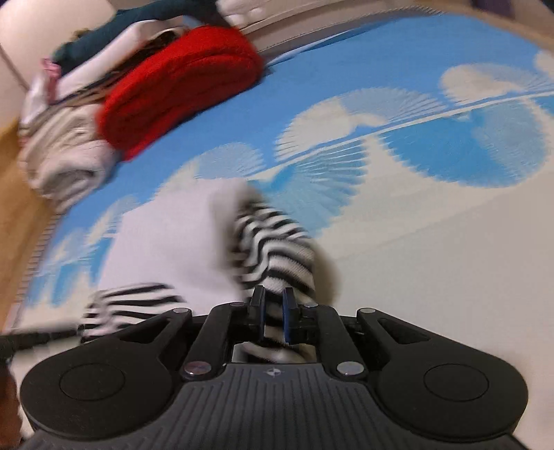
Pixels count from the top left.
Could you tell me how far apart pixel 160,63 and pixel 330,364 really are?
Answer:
81.3 cm
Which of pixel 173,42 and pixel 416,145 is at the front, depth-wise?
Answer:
pixel 416,145
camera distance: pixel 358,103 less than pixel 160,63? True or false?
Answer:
true
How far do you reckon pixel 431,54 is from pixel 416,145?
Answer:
38.1 cm
